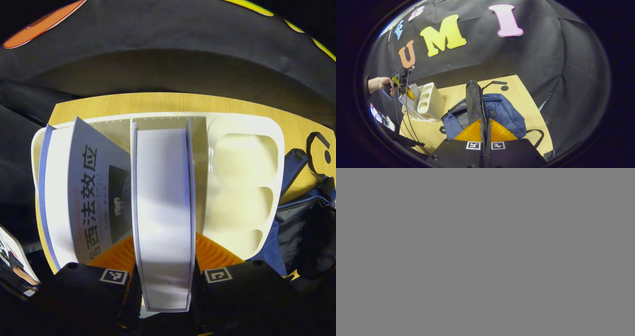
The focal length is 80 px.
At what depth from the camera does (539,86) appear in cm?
67.6

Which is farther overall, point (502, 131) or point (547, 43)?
point (547, 43)

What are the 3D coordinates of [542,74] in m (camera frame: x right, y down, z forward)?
(0.485, -0.105, 0.602)

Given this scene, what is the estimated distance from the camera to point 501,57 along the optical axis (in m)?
0.583

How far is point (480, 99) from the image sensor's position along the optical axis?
0.527ft

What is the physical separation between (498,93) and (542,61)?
0.458 m

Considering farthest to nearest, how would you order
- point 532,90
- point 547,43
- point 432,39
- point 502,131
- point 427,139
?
point 532,90, point 432,39, point 547,43, point 427,139, point 502,131

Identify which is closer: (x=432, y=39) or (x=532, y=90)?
(x=432, y=39)

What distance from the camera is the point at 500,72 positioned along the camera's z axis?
684mm

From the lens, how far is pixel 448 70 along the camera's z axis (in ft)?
2.167

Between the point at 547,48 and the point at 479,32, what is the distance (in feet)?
1.680

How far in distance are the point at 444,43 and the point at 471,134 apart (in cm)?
67.2

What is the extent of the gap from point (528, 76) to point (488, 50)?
411 millimetres

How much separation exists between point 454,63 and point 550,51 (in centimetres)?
77.1

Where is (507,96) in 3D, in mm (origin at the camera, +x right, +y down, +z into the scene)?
(148, 92, 544)

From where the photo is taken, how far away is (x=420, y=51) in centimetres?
54.9

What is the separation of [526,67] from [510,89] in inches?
9.70

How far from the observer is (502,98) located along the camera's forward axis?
0.487 metres

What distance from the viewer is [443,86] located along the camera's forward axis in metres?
0.800

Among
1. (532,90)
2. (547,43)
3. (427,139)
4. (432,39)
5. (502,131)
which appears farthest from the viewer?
(532,90)

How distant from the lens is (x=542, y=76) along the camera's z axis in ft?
2.025

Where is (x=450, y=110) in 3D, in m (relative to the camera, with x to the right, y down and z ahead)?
(-0.211, 0.179, 0.457)

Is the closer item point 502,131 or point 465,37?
point 502,131
